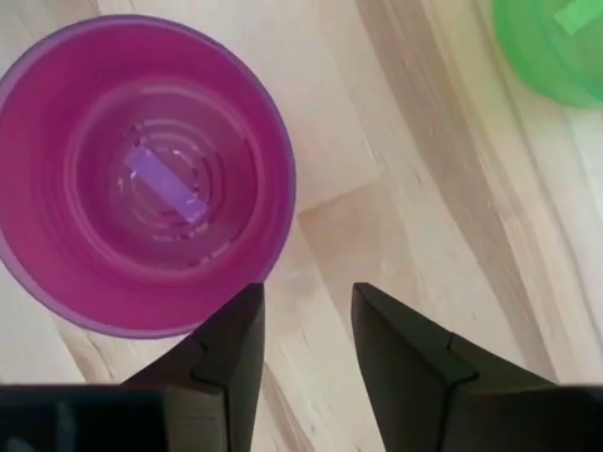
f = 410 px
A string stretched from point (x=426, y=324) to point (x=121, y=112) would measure 16 centimeters.
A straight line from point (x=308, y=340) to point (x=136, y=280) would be 9 centimeters long.
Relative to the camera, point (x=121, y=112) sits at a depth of 18 centimeters.
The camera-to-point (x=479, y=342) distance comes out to 22 centimeters.
